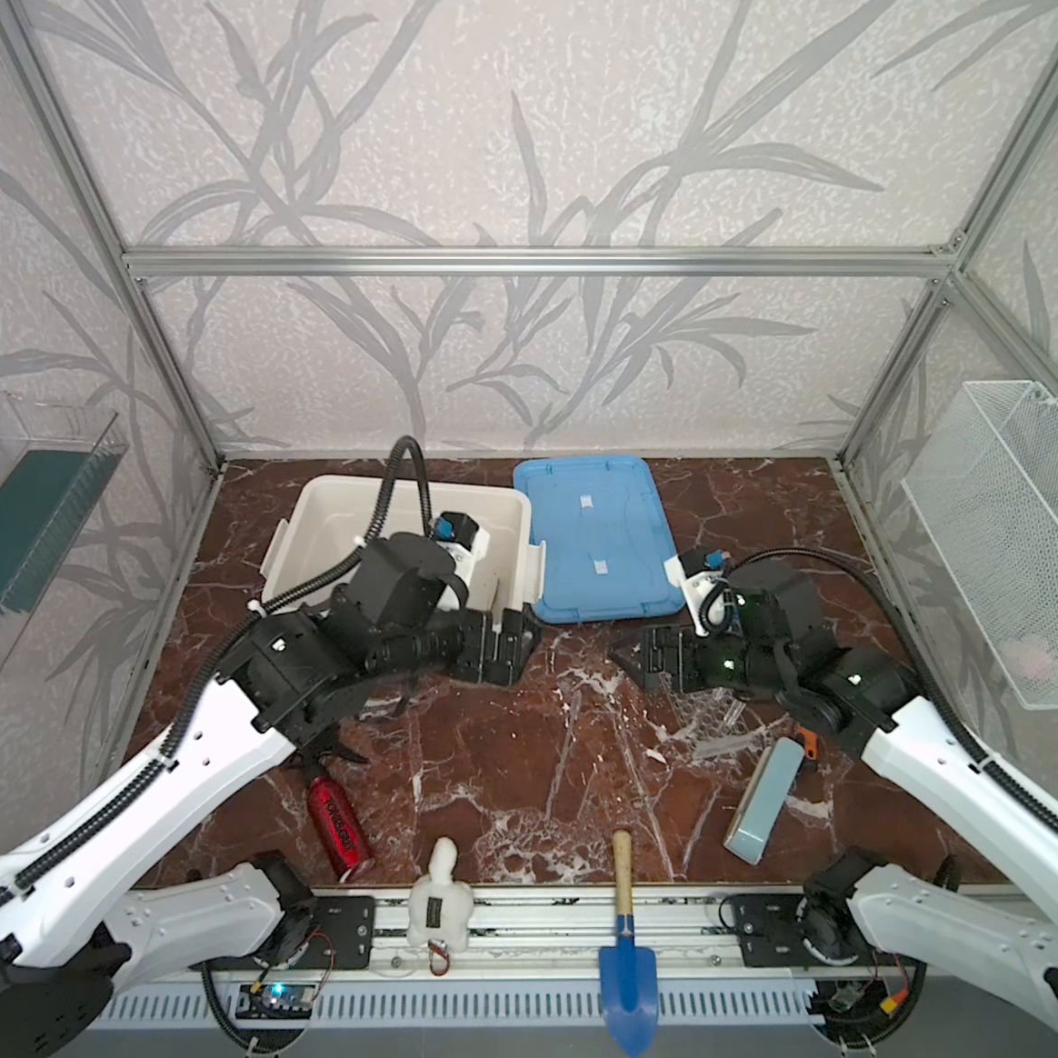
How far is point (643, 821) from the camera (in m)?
0.833
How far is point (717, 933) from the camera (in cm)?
76.3
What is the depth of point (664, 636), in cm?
68.0
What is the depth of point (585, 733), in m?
0.909
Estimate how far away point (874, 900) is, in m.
0.618
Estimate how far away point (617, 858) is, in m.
0.792
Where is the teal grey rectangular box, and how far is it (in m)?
(748, 833), 0.780 m
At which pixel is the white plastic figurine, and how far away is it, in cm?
(441, 905), 73.7 cm
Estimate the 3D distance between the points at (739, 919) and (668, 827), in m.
0.119
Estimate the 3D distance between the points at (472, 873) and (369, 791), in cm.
16.4
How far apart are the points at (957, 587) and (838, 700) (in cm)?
41.2
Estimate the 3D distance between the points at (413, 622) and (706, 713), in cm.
57.2
